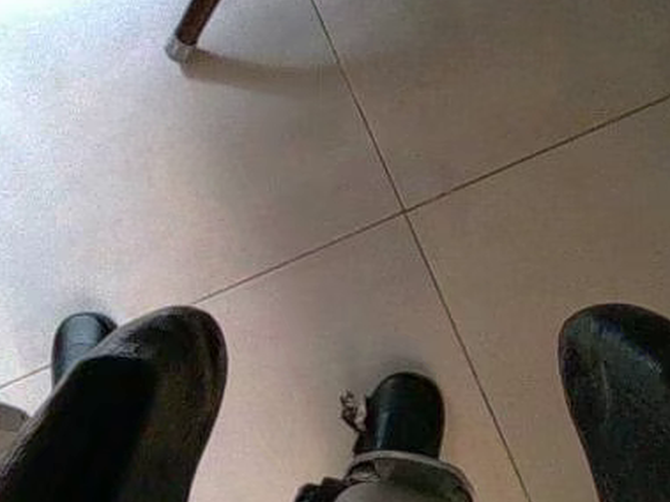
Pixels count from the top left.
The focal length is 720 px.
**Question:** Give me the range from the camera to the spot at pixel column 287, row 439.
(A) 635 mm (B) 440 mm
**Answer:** (A) 635 mm

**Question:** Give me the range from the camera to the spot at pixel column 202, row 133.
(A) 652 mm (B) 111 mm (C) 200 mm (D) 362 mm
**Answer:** (A) 652 mm

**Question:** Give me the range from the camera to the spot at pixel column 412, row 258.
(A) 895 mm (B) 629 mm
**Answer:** (B) 629 mm

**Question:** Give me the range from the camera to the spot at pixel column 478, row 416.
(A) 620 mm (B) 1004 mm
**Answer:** (A) 620 mm

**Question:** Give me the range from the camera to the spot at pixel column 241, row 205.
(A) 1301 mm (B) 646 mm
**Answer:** (B) 646 mm

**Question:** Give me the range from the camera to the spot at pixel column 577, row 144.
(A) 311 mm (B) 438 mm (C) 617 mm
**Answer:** (C) 617 mm

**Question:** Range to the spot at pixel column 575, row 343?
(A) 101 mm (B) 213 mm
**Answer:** (A) 101 mm

